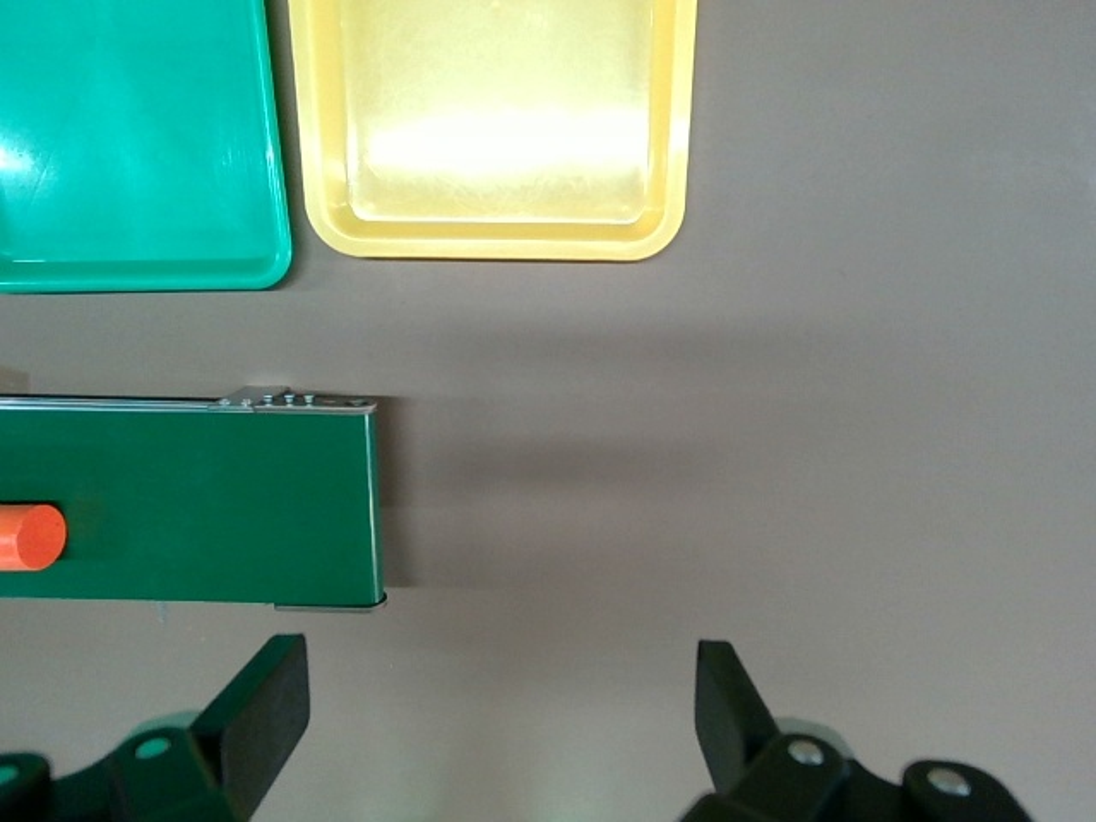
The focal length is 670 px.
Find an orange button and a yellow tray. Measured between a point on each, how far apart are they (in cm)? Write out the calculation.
Orange button: pixel (31, 530), depth ≈ 45.2 cm
Yellow tray: pixel (516, 129), depth ≈ 47.0 cm
Difference across the image ≈ 43.7 cm
Depth difference = 47.0 − 45.2 = 1.8 cm
Straight-line distance = √(difference across the image² + depth difference²) = √(43.7² + 1.8²) = 43.7 cm
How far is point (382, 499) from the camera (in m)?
0.546
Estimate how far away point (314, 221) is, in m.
0.466
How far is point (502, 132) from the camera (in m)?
0.471
